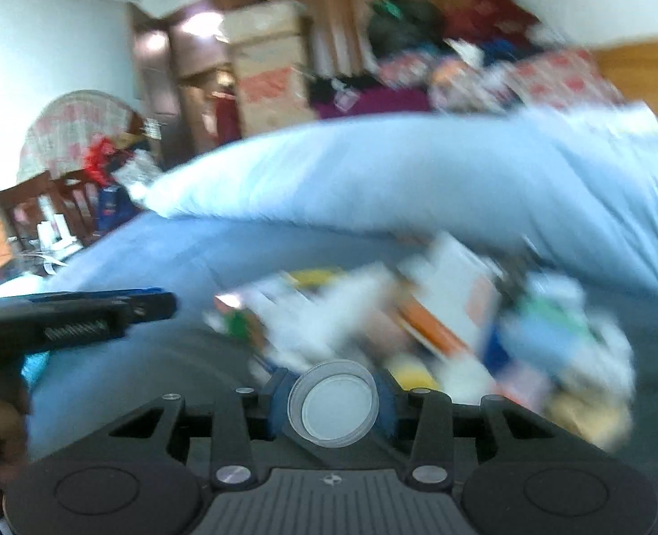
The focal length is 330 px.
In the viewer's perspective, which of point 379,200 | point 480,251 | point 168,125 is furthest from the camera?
point 168,125

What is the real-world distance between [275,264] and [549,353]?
0.454 metres

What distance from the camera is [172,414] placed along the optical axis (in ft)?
0.237

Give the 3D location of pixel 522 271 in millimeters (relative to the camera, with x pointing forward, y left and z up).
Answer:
(314, -205, -1)

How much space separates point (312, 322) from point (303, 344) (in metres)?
0.040

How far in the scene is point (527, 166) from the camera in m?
0.434

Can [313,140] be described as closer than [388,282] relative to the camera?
No

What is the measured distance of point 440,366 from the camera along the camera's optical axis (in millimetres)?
258

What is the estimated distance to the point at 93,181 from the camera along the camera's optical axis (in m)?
1.886

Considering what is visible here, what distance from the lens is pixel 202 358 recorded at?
14.19 inches

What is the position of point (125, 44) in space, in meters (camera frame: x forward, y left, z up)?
(2.078, 1.800, 2.040)

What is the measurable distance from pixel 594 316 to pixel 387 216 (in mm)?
381

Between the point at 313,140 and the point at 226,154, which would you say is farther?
the point at 226,154

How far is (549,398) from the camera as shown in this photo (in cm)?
20.2

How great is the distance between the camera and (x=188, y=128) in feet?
8.599

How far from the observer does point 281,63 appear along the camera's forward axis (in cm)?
167.8

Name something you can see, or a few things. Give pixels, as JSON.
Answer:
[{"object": "clear plastic lid", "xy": [333, 402]}]

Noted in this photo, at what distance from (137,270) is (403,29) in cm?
169.7
